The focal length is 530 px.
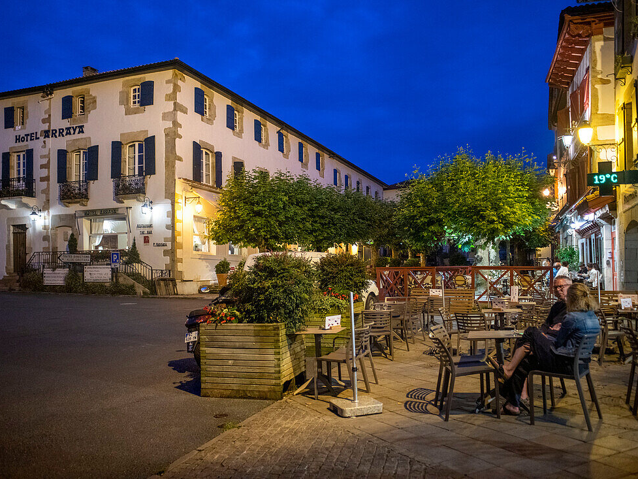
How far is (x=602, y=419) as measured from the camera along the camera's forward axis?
522cm

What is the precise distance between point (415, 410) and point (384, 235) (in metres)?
30.6

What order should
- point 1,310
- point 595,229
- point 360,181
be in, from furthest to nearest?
point 360,181 > point 595,229 > point 1,310

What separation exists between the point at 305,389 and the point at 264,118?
2959 cm

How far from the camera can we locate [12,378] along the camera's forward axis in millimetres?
7608

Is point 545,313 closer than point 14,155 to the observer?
Yes

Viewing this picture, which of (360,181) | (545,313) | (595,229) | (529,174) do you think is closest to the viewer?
(545,313)

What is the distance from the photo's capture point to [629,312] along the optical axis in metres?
8.43

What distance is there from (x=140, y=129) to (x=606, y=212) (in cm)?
2116

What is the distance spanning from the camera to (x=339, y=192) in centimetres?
3425

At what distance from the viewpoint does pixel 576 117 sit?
2051 centimetres

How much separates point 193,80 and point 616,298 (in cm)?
2301

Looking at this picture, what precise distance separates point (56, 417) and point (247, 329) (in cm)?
222

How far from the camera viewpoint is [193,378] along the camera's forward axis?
7634 mm

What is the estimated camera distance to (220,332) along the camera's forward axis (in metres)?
6.43

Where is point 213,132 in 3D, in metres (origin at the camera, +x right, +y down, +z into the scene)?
(-5.74, -5.85, 29.19)

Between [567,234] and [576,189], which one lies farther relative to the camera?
[567,234]

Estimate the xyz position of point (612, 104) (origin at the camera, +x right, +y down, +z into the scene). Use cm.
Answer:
(929, -425, 1688)

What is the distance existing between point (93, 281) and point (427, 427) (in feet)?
77.2

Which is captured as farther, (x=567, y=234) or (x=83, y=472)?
(x=567, y=234)

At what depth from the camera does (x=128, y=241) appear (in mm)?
26803

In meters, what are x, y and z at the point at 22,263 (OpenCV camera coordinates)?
(-16.60, 1.32, 29.93)

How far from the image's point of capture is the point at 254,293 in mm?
6672
